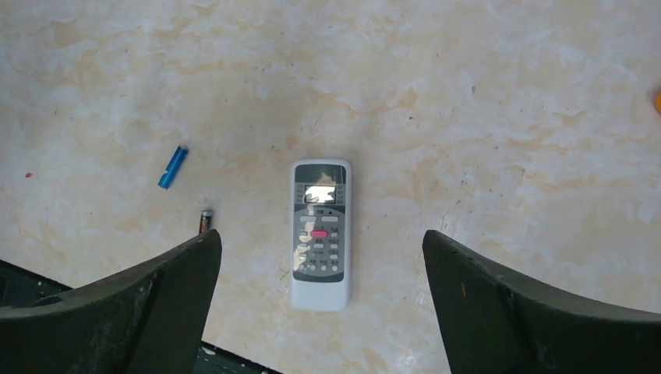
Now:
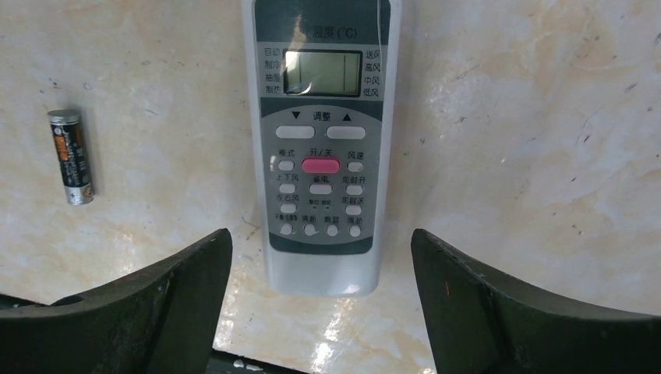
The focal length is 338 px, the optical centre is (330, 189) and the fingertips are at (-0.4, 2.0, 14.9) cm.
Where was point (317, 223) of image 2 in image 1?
[316, 264]
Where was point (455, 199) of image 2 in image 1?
[388, 257]
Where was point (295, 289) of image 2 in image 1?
[304, 304]
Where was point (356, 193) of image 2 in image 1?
[335, 247]
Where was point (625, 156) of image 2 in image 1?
[467, 234]
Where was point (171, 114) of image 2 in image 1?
[252, 213]
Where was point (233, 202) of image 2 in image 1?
[275, 258]
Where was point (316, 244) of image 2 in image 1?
[316, 276]
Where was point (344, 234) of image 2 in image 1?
[329, 270]
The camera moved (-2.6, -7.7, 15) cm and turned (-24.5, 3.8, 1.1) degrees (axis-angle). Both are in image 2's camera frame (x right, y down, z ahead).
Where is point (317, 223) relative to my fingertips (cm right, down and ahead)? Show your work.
Match in image 1: (316, 264)
Lens distortion: small
With the camera's turn undone = (316, 264) rotated by (24.5, -3.8, -1.1) degrees = (293, 118)
Disparity in y = 118 - 223 = -105 px
Pixels from centre = 118 - 189 = -71 px
Depth = (focal length · move down - pixels from centre · move ahead) / disparity = (338 · (-7.7) - (-71) · 15) / (-105) = (-2602.6 - (-1065)) / (-105) = -1537.6 / (-105) = 14.6 cm
Right of the camera = (x - centre x) · depth / focal length = (317 - 330) · 14.6 / 338 = -0.6 cm
Down from the camera = (y - centre y) · depth / focal length = (223 - 189) · 14.6 / 338 = 1.5 cm
Offset = (right, down, depth) - fingertips = (-0.6, 1.5, 14.6) - (-0.4, 2.0, 14.9) = (-0.2, -0.5, -0.3) cm
Between the fingers? yes
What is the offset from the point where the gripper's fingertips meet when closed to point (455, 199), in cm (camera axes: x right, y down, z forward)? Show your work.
Match in image 1: (388, 257)
Lens distortion: small
With the camera's turn undone = (388, 257) rotated by (24.5, -3.8, -1.1) degrees = (365, 109)
Disparity in x = 365 - 455 = -90 px
Pixels from centre = 365 - 330 = 35 px
Depth = (focal length · move right - pixels from centre · move ahead) / disparity = (338 · (-2.6) - 35 · 15) / (-90) = (-878.8 - 525) / (-90) = -1403.8 / (-90) = 15.6 cm
Right of the camera = (x - centre x) · depth / focal length = (455 - 330) · 15.6 / 338 = 5.8 cm
Down from the camera = (y - centre y) · depth / focal length = (199 - 189) · 15.6 / 338 = 0.5 cm
Offset = (right, down, depth) - fingertips = (5.8, 0.5, 15.6) - (-0.4, 2.0, 14.9) = (6.2, -1.5, 0.7) cm
Between the fingers? no
